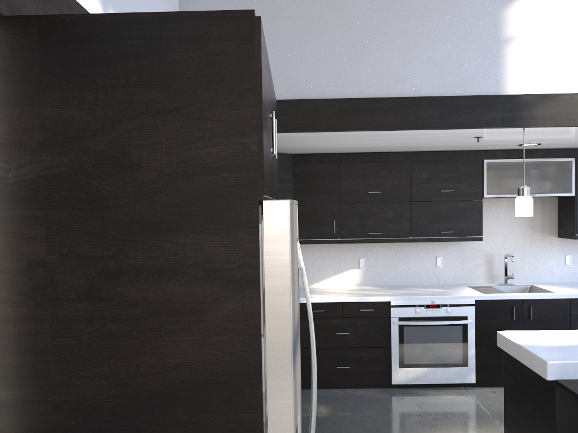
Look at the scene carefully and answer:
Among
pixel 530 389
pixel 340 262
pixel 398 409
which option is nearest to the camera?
pixel 530 389

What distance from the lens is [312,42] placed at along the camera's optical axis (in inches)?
118

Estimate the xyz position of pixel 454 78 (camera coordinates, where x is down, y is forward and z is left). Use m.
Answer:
(-0.87, 3.00, -0.99)

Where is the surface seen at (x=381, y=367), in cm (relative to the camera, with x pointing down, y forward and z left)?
(136, 474, -87)

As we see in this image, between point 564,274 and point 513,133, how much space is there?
7.52 ft

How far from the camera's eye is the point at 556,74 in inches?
118

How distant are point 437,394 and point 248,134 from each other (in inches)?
164

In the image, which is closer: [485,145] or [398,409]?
[398,409]

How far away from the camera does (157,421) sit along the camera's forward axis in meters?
1.14

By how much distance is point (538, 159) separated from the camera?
196 inches

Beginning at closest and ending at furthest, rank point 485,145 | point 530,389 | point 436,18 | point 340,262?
point 530,389 → point 436,18 → point 485,145 → point 340,262

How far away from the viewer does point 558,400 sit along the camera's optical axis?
2479mm

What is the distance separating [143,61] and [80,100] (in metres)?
0.16

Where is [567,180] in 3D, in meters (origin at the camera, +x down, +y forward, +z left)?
(-0.44, 4.98, -2.77)

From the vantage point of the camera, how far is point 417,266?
5.37 metres

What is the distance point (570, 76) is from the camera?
2992 millimetres

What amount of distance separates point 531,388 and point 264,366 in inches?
85.8

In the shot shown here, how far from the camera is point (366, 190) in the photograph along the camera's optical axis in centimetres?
502

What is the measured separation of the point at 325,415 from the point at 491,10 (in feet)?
10.7

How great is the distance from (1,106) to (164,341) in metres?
0.64

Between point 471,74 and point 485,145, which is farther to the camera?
point 485,145

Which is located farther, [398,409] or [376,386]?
[376,386]

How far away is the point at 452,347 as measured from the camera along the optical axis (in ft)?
15.4
